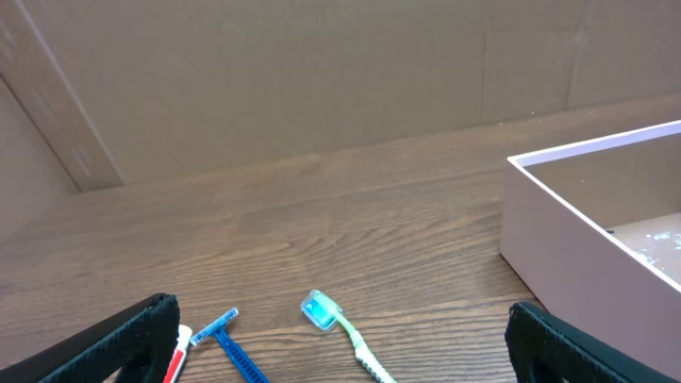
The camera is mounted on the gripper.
Relative to the camera, the spot at column 551, row 287 sits at a depth of 25 cm.
The distance from the camera to the spot at column 638, row 335 is 18 cm.
In this image, the depth of the spot at column 169, row 332 is roughly 9 cm.
The distance from the camera to the spot at column 256, row 140 is 60 cm.
For the spot at column 110, row 320 versus the spot at column 432, row 301, closer to the camera is the spot at column 110, row 320.
In this image, the depth of the spot at column 122, row 332 is roughly 7 cm.
